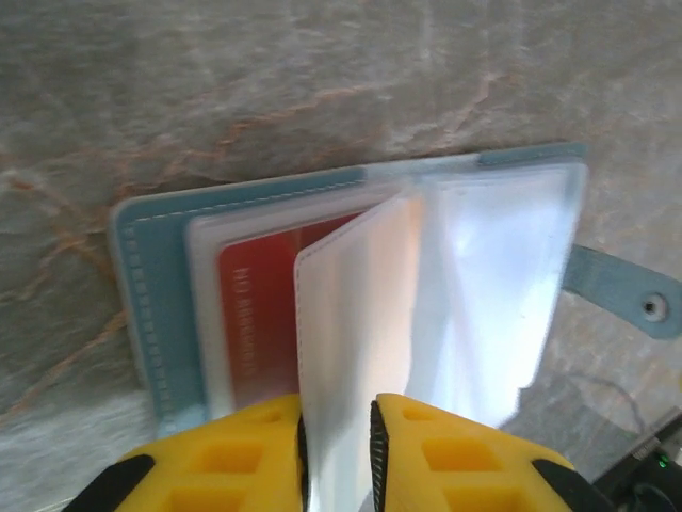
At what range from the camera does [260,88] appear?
0.288 feet

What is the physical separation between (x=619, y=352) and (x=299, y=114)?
0.271 metres

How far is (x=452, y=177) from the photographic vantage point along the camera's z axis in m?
0.119

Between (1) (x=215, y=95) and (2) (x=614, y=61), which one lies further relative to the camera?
(2) (x=614, y=61)

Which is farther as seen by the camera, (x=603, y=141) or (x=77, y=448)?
(x=603, y=141)

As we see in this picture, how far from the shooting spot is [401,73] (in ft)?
0.343

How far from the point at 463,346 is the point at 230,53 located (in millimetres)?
115

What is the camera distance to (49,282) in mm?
80

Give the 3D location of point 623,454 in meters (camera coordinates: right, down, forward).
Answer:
(0.256, 0.175, 0.368)

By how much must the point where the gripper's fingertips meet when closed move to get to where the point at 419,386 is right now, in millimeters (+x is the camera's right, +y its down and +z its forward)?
(27, 9, 46)

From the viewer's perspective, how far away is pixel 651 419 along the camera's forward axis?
1.223 feet

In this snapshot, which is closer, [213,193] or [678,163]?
[213,193]

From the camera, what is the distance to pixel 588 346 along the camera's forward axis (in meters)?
0.233

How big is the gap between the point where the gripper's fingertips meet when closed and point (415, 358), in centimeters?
4.7

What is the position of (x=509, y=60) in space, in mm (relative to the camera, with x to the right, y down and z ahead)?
(51, -58, 123)

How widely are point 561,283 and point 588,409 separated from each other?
146 mm

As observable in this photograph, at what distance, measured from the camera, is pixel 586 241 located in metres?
0.188

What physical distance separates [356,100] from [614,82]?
117 mm

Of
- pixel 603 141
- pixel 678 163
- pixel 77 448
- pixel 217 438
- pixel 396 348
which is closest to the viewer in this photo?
pixel 217 438

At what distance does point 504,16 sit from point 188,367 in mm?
124

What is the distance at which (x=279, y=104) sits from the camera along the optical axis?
0.091 metres

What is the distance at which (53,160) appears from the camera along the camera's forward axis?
0.073 meters

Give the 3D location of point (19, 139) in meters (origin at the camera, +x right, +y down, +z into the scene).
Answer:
(-0.053, -0.020, 0.070)

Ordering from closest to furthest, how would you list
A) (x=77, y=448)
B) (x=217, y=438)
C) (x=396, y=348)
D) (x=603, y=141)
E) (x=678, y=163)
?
(x=217, y=438)
(x=77, y=448)
(x=396, y=348)
(x=603, y=141)
(x=678, y=163)

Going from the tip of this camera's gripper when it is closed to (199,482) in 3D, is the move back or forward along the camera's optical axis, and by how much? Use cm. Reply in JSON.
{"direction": "back", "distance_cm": 3.5}

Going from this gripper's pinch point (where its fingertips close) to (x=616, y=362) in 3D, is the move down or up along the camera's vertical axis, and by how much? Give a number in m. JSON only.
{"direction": "down", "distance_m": 0.033}

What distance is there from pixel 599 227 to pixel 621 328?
9.8 centimetres
